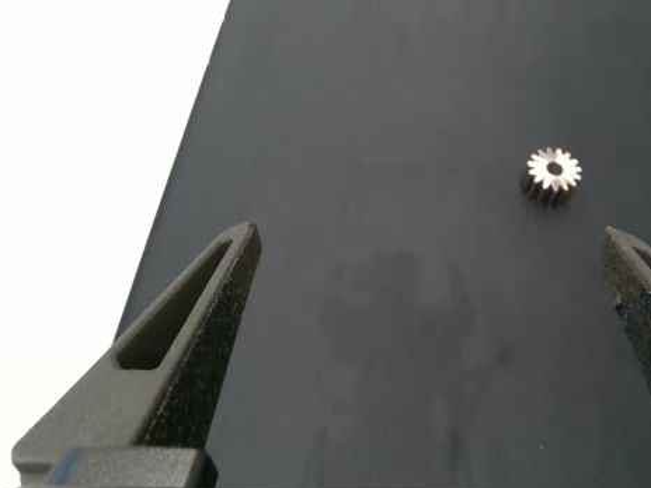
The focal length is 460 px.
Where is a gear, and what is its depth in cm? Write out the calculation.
Pixel: (552, 177)
Edges: (538, 202), (563, 151)
Size in pixels = sqrt((563 - 538)^2 + (202 - 151)^2) = 57 px
Real size: about 5.4 cm
Distance = focal length * real size / size in pixels = 460 * 5.4 / 57 = 43.6 cm
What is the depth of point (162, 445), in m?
0.071
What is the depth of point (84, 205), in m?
0.439
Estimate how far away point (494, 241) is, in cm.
42.7
